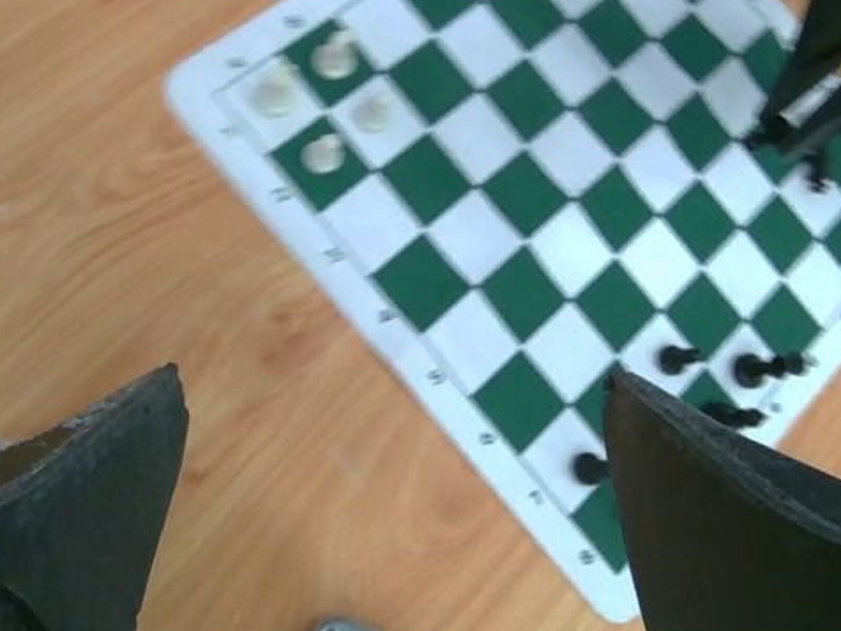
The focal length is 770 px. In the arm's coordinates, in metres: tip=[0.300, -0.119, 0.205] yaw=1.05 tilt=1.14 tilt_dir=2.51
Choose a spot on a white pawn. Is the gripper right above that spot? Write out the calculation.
White pawn: at (338, 52)
Going straight down, the gripper lands at: (292, 440)
Offset right in the image ≈ 0.014 m
Offset up in the image ≈ 0.187 m
Image right, in the arm's axes = (cos(yaw), sin(yaw)) = (cos(1.05), sin(1.05)) = (0.498, 0.867)
Image up, in the arm's axes = (-sin(yaw), cos(yaw)) = (-0.867, 0.498)
Move = offset right * image right + offset up * image up = 0.014 * (0.498, 0.867) + 0.187 * (-0.867, 0.498) = (-0.155, 0.105) m
New position = tip + move = (0.300, -0.119) + (-0.155, 0.105) = (0.145, -0.014) m
Length of the move = sqrt((-0.155)^2 + 0.105^2) = 0.187 m
Lined up (within 0.02 m)? 0.187 >= 0.02, so no
